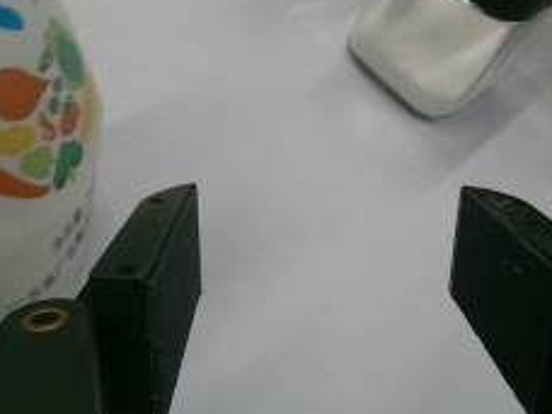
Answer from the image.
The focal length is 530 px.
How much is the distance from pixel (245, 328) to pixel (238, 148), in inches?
3.3 inches
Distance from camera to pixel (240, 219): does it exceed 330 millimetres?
no
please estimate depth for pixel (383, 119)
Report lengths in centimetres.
26.7 centimetres
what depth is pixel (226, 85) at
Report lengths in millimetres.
253 millimetres
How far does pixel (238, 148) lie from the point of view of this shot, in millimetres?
233 millimetres
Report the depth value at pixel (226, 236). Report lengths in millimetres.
207 millimetres
